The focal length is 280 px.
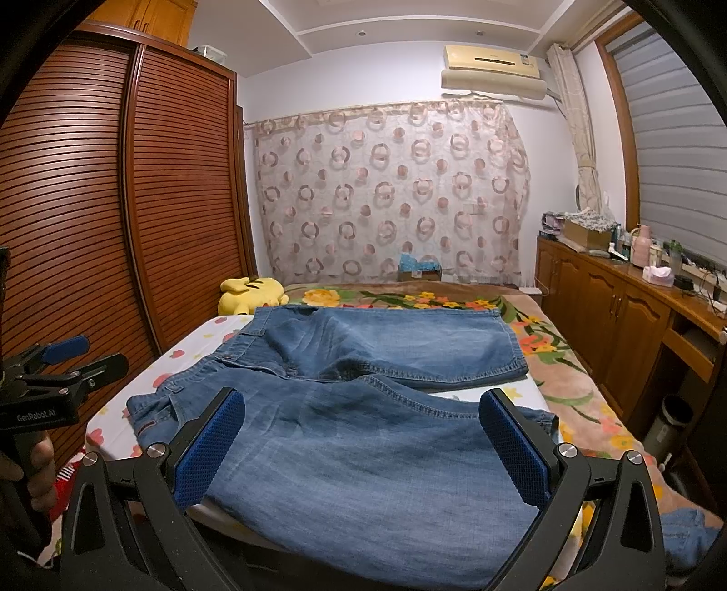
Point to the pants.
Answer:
(364, 432)

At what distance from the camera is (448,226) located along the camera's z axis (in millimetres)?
1998

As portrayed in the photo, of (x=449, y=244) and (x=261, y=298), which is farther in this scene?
(x=449, y=244)

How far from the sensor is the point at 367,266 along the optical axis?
88.32 inches

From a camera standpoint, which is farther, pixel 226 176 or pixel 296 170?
pixel 296 170

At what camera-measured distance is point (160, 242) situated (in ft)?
2.920

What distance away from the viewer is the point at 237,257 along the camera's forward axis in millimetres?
1421

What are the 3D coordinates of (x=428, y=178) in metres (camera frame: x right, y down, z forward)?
(0.526, -1.006, 1.917)

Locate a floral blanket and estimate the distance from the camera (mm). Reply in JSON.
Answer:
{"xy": [545, 364], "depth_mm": 627}

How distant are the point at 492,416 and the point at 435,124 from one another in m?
2.267

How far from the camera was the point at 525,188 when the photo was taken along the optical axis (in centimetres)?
170.3

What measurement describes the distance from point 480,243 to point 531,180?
0.683m

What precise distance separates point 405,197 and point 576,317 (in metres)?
1.482

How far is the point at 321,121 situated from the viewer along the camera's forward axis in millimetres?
1884

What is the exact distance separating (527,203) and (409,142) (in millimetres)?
1020

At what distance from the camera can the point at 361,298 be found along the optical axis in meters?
1.304

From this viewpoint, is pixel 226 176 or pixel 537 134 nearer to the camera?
pixel 226 176

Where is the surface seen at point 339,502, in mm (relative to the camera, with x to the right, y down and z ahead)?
(-16, 156, 193)

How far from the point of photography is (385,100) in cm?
173.7
